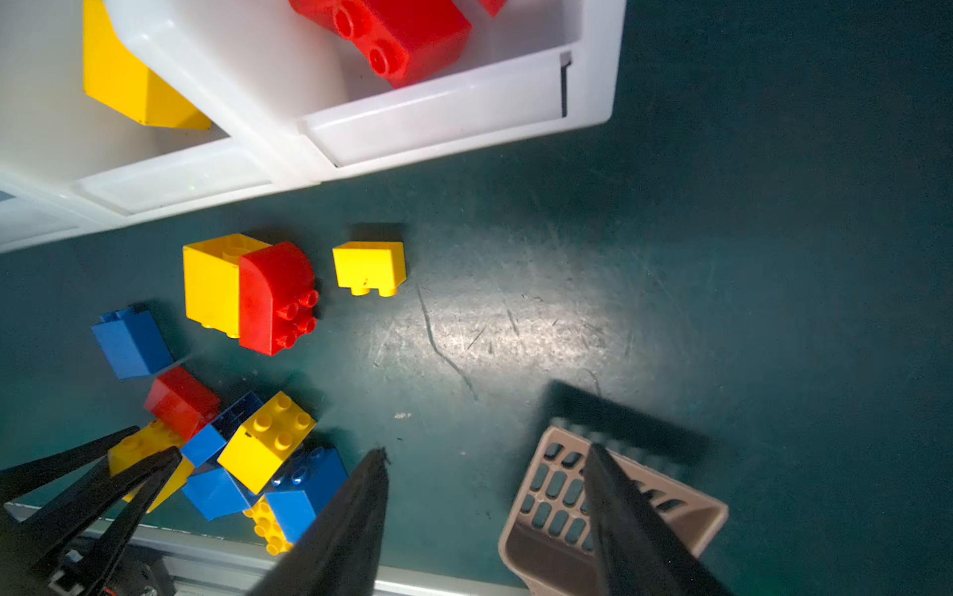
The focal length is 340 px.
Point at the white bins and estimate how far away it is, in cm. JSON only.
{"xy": [438, 104], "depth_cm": 11.5}
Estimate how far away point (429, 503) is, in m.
0.224
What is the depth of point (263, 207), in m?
0.186
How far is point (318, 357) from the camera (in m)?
0.208
